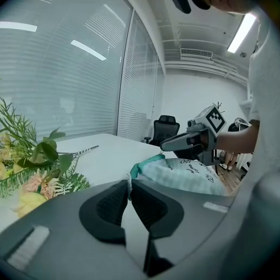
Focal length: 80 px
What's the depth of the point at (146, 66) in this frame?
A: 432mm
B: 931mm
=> B: 931mm
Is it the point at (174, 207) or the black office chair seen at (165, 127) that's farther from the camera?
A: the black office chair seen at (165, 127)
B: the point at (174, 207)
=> A: the black office chair seen at (165, 127)
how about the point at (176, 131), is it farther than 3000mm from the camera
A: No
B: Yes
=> A: No
